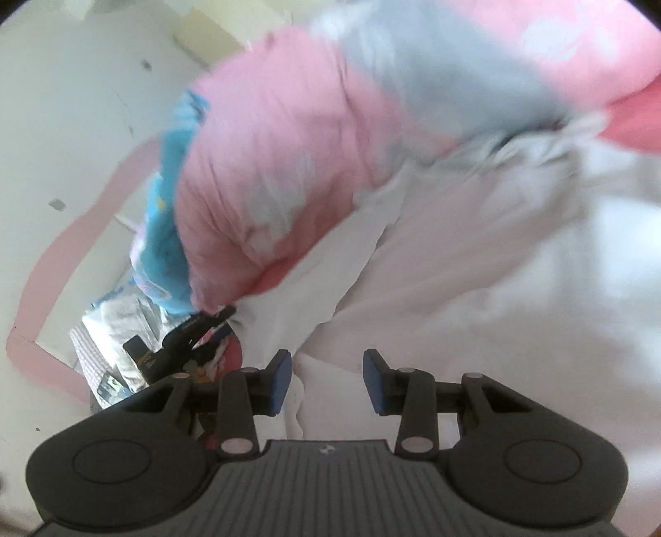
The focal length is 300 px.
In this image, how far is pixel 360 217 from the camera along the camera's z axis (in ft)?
1.316

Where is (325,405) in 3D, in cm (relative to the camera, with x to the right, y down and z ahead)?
(-0.2, 11.0, 25.6)

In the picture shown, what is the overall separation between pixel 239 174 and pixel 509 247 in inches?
13.48

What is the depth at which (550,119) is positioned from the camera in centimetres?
24.7

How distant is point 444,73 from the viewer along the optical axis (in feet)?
0.807

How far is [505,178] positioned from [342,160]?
213 millimetres

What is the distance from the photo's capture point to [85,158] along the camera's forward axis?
1002 millimetres

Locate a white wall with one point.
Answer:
[74,124]

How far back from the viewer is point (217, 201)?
0.422 m

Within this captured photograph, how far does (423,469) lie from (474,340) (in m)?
0.166

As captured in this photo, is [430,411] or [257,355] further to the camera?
[257,355]

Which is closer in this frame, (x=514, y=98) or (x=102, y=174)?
(x=514, y=98)

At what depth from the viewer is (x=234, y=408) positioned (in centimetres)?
7.1

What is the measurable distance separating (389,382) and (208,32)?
2.502 metres

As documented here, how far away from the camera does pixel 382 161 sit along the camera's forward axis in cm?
38.7

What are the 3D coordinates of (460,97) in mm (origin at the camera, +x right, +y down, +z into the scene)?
(143, -200, 266)

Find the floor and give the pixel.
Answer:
(58, 348)

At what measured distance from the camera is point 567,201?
0.163 m

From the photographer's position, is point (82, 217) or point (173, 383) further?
point (82, 217)
